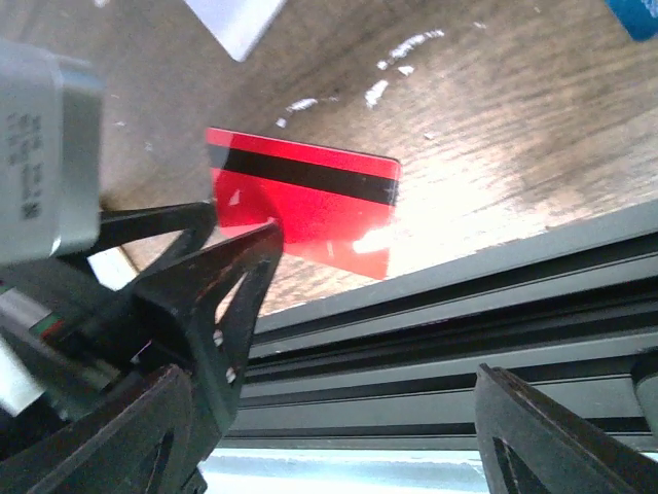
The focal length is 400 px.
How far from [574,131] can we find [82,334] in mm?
145

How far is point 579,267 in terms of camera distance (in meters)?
0.153

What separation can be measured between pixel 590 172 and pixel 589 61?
3.2 centimetres

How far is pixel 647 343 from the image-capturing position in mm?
136

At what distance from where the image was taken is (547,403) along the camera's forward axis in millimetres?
74

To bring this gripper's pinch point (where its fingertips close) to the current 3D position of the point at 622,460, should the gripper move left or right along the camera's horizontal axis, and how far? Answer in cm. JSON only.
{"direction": "right", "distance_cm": 4.0}

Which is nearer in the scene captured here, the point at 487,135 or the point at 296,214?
the point at 487,135

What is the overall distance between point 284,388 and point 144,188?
0.140 m

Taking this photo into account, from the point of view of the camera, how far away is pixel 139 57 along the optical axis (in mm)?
168

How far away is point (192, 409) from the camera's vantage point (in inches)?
4.42

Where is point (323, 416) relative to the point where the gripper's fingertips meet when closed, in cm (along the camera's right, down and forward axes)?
(-0.4, 6.7, 14.5)

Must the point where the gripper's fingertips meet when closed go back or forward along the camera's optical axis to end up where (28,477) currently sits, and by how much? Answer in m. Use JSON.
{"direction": "back", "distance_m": 0.043}

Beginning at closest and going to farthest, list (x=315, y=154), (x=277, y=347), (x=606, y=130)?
(x=606, y=130) → (x=315, y=154) → (x=277, y=347)

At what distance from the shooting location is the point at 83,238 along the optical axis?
0.284 ft

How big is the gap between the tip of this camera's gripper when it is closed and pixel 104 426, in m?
0.049

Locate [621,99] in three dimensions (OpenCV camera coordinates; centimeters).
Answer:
(8.0, -4.0, 10.8)

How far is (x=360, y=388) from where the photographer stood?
0.215 m

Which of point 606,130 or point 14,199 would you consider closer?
point 14,199

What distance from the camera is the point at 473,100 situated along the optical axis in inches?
4.86

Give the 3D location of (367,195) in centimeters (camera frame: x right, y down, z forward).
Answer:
(1.6, -2.0, 15.5)

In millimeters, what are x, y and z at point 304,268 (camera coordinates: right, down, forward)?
(-10, 10, 189)

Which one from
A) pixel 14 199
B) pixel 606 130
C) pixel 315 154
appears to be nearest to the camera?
pixel 14 199

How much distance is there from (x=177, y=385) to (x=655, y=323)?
0.152m

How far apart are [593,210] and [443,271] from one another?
0.065 metres

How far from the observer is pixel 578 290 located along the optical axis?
0.156 meters

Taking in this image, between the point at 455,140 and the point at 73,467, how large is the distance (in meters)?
0.127

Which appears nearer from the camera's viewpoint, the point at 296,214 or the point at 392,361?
the point at 296,214
